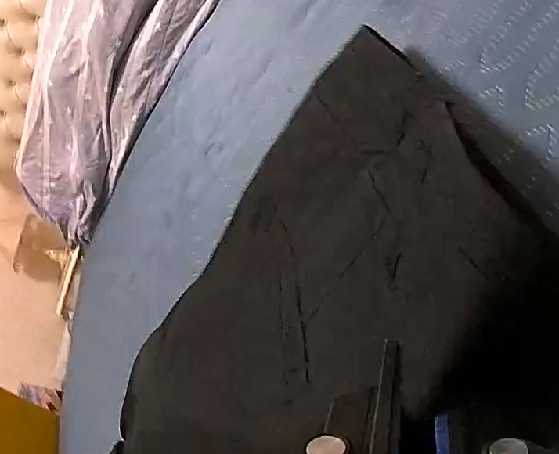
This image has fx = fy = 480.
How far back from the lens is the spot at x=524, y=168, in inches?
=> About 5.8 in
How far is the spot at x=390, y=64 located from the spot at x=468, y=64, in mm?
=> About 54 mm
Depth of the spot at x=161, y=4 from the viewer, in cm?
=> About 132.2 cm
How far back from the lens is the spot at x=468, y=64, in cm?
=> About 19.2 cm
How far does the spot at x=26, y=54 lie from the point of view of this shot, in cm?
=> About 203.0 cm
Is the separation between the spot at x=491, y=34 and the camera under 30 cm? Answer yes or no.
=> Yes
